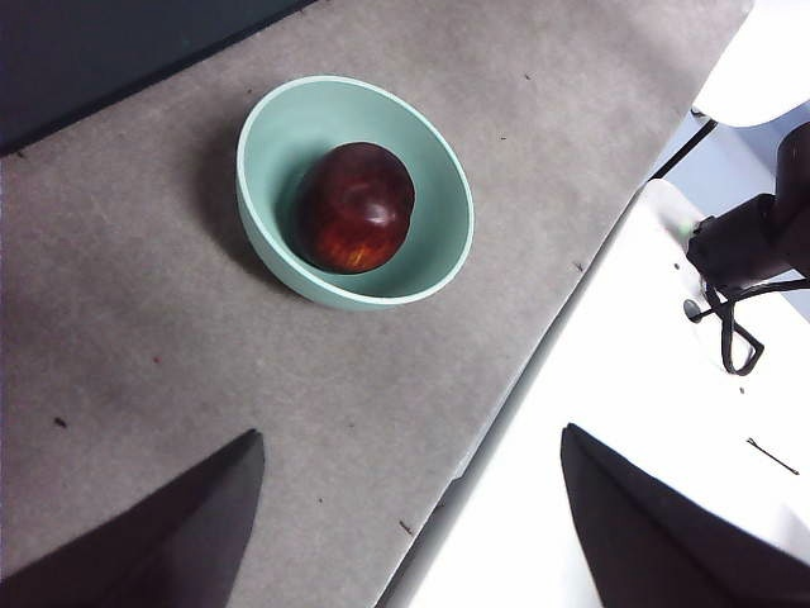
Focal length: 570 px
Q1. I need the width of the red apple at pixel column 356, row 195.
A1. 0.054m

